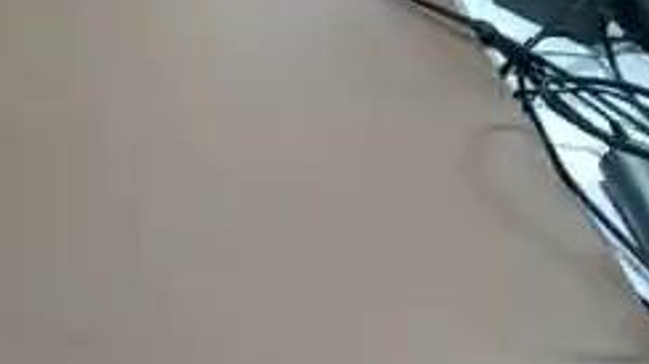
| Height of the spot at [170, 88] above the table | 0 inches. |
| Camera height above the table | 13 inches. |
